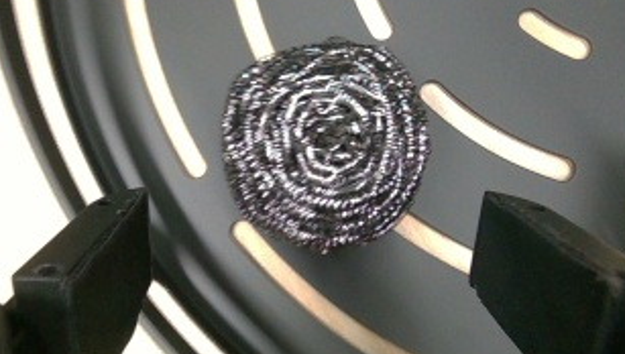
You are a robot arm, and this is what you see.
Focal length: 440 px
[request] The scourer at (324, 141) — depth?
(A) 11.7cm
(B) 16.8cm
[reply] (A) 11.7cm
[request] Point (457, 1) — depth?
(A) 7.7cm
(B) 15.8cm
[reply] (B) 15.8cm
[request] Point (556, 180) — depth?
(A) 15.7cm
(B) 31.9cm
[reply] (A) 15.7cm
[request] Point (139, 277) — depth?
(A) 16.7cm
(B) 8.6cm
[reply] (B) 8.6cm
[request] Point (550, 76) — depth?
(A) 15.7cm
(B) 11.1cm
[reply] (A) 15.7cm
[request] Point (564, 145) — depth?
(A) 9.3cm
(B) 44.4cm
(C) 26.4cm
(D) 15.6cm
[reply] (D) 15.6cm
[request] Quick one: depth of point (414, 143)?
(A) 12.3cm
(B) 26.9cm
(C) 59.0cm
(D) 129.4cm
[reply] (A) 12.3cm
